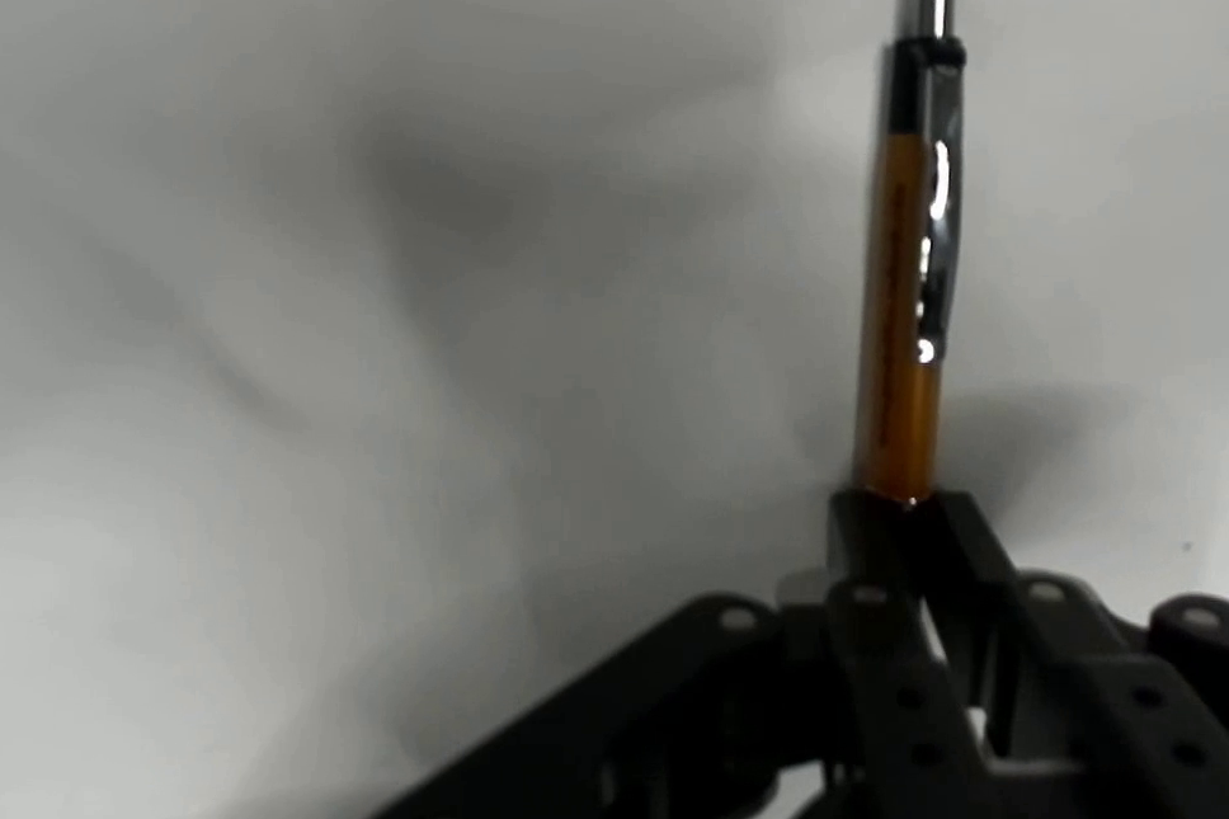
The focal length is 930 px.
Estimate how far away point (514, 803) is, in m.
0.089
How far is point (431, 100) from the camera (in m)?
0.142
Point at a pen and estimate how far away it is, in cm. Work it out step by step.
Position in the image: (912, 235)
Opposite edges: (871, 244), (957, 250)
Span in the image = sqrt((957 - 871)**2 + (250 - 244)**2) = 86 px
Actual span ~ 1.4 cm
Depth = focal length * actual span / span in the image = 930 * 1.4 / 86 = 15.1 cm
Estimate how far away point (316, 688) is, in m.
0.176
